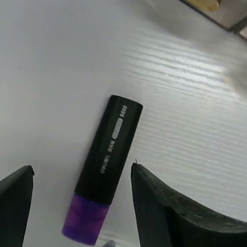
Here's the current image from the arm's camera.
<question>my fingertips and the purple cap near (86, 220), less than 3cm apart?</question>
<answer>no</answer>
